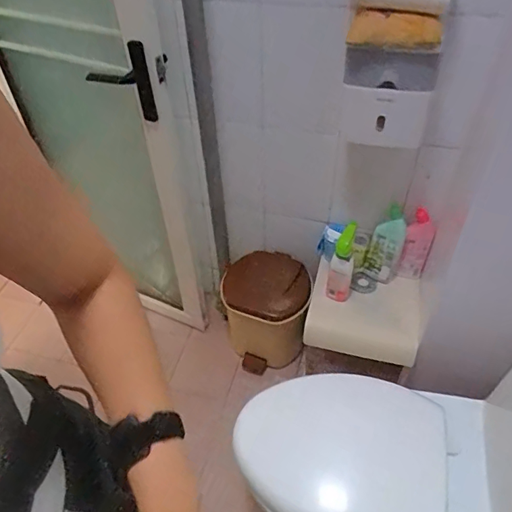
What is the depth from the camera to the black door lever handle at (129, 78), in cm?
102.0
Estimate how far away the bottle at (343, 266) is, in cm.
131.1
